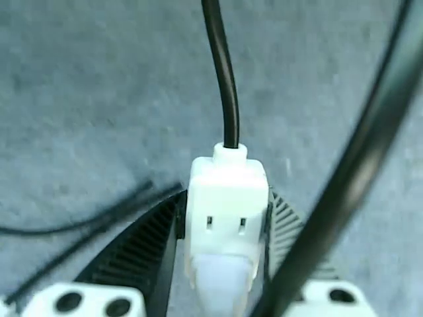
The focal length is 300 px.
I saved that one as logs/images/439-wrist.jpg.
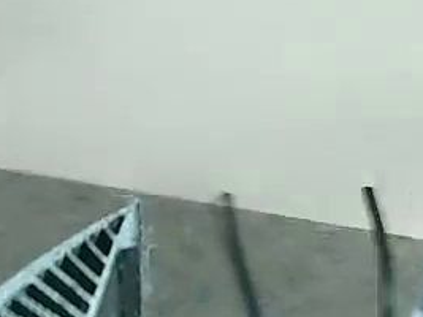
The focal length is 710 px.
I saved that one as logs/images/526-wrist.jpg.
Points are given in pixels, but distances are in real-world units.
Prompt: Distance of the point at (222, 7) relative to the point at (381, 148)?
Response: About 112 millimeters

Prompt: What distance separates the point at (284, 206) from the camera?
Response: About 403 millimeters

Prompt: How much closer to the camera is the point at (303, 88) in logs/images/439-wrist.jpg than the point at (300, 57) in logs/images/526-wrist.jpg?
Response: 170 millimeters

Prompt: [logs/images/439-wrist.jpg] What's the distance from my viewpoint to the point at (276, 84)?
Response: About 161 millimeters

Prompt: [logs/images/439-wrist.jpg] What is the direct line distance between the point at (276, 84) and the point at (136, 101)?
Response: About 76 millimeters

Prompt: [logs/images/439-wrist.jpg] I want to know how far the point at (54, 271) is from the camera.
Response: About 182 millimeters

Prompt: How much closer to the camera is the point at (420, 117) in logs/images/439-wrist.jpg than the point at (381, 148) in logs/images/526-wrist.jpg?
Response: 198 millimeters

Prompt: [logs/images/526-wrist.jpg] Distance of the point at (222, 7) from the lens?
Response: About 317 millimeters

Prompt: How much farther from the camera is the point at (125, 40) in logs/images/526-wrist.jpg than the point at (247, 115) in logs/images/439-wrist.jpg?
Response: 169 millimeters

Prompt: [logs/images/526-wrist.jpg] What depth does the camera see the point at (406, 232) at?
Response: About 410 millimeters

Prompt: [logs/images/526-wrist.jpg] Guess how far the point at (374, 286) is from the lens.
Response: About 386 millimeters

